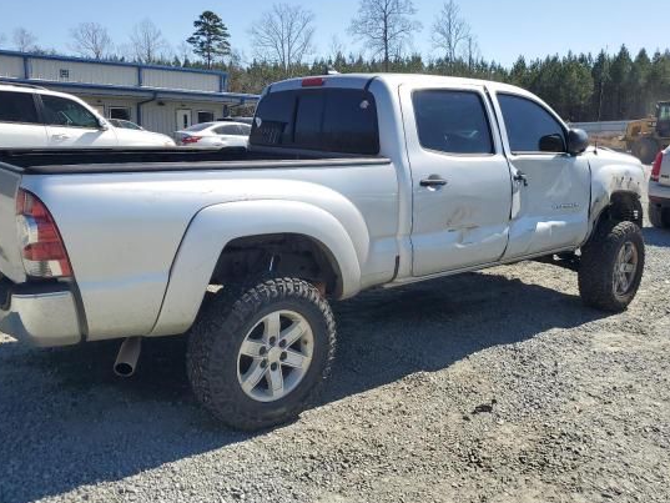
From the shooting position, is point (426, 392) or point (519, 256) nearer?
point (426, 392)

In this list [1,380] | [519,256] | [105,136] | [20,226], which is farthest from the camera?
[105,136]

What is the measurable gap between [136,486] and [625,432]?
8.71 ft

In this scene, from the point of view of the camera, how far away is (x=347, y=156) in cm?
417

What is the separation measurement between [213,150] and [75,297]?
248 cm

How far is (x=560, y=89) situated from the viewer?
69.5 metres

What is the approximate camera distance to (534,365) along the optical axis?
4.42 metres

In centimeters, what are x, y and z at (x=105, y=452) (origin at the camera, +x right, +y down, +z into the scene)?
(-115, 101, 308)

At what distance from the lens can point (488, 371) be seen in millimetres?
4287

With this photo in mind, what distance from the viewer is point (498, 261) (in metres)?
4.72

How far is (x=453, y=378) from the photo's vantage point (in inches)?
163

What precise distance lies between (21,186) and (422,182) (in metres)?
2.33

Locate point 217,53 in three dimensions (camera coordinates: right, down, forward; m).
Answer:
(-13.81, -23.35, 71.62)

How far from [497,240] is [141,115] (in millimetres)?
28493

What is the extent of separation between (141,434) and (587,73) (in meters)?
77.8

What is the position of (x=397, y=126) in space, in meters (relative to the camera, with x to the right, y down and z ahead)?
(0.40, -0.80, 3.95)

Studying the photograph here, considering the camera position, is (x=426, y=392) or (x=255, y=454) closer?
(x=255, y=454)

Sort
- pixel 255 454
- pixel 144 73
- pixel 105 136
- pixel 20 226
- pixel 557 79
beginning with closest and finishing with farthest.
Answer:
pixel 20 226 → pixel 255 454 → pixel 105 136 → pixel 144 73 → pixel 557 79

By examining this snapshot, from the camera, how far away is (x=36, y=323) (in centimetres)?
269

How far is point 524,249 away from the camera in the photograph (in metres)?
4.88

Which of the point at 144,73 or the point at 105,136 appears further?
the point at 144,73

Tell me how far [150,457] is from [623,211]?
5.00m

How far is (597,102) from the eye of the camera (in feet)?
253
